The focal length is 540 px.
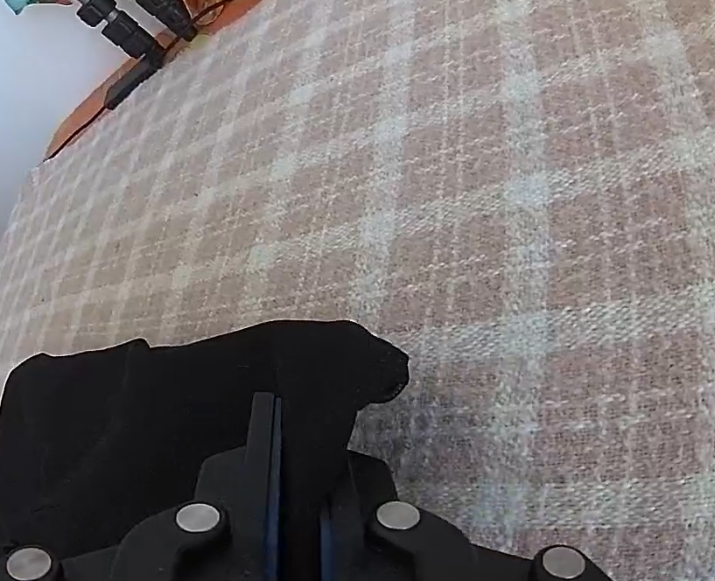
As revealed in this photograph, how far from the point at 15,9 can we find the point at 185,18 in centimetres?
13.6

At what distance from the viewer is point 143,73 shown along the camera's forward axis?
357mm

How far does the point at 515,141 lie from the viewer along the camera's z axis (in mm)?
139

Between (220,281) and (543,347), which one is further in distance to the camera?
(220,281)

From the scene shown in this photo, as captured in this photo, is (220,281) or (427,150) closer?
(427,150)

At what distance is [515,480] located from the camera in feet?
0.348

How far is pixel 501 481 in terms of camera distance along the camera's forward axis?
0.354 feet

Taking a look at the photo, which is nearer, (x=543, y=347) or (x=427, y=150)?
(x=543, y=347)

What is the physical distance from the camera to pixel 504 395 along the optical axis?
0.380 ft

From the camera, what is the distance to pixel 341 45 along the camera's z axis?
20.7 centimetres

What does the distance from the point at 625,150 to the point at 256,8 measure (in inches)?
9.67

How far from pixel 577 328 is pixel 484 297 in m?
0.025

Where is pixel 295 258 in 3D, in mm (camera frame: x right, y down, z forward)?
(-20, -10, 171)

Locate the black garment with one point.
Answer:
[141, 414]

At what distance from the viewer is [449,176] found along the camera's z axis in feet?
0.488

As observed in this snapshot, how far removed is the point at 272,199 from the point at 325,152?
0.084 feet

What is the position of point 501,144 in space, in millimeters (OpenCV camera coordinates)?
(40, -39, 142)

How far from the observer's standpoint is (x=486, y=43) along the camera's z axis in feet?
0.519
